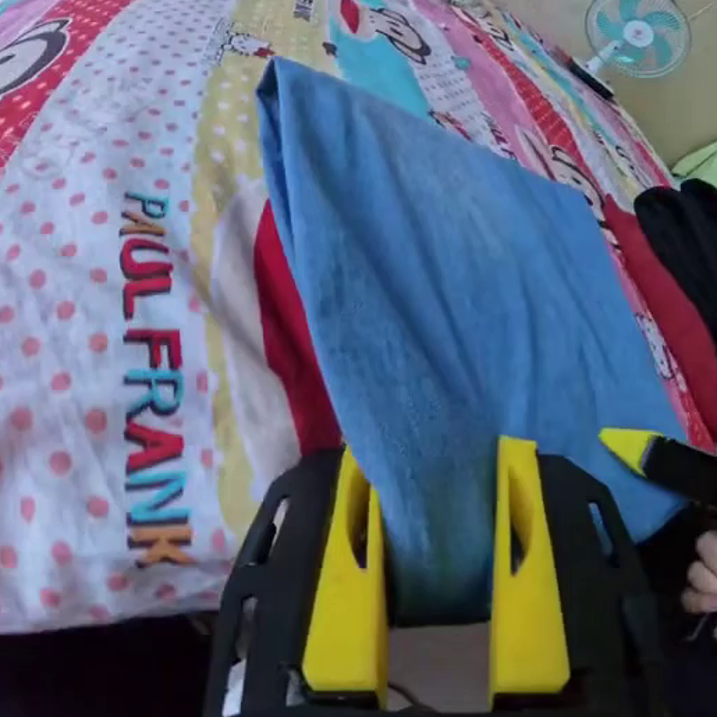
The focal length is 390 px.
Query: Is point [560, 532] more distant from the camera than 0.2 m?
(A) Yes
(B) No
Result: B
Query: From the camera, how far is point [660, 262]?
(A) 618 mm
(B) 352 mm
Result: B
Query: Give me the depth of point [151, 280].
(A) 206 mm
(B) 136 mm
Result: B
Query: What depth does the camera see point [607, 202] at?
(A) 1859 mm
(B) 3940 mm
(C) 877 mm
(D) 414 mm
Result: D
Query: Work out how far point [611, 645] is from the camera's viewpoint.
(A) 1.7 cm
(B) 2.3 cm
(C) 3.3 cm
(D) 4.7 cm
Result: D
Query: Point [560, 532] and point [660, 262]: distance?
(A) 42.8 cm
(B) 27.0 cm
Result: A
